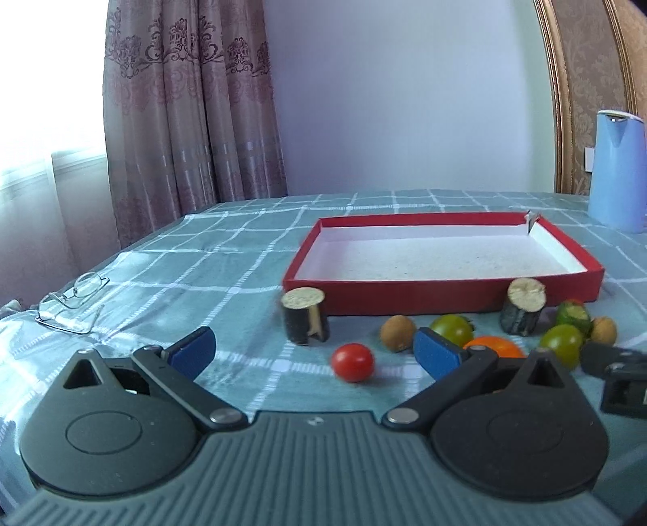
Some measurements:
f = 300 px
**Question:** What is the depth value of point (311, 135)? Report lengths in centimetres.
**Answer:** 130.4 centimetres.

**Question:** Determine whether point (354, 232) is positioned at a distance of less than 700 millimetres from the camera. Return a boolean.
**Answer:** True

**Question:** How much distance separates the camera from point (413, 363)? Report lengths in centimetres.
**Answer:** 18.9 centimetres.

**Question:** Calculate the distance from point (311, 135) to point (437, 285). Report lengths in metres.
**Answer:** 1.231 metres.

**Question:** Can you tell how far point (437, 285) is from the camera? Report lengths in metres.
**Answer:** 0.221 metres.

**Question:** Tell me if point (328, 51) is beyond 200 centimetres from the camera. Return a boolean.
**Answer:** False

